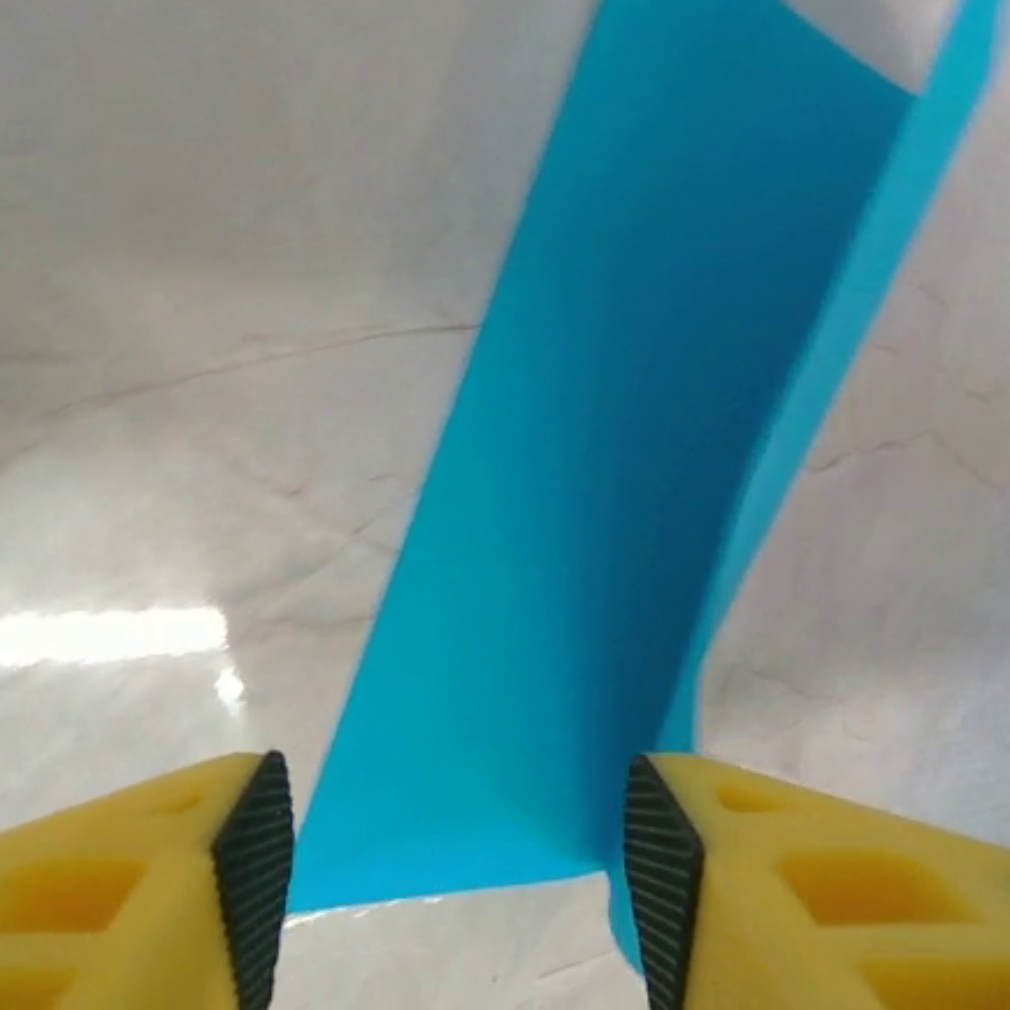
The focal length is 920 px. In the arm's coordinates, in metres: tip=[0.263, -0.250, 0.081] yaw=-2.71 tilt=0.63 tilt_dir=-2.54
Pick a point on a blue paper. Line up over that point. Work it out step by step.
Blue paper: pixel (737, 179)
Going straight down, the gripper lands at: (209, 564)
Gap right in the image ≈ 0.113 m
Gap up in the image ≈ 0.054 m
Image right, in the arm's axes = (cos(yaw), sin(yaw)) = (cos(-2.71), sin(-2.71)) = (-0.908, -0.418)
Image up, in the arm's axes = (-sin(yaw), cos(yaw)) = (0.418, -0.908)
Move = gap right × image right + gap up × image up = 0.113 × (-0.908, -0.418) + 0.054 × (0.418, -0.908) = (-0.080, -0.096) m
New position = tip + move = (0.263, -0.250) + (-0.080, -0.096) = (0.183, -0.346) m
Distance to move = √((-0.080)² + (-0.096)²) = 0.125 m
Lined up to begin with (within 0.02 m)? 0.125 ≥ 0.02, so no
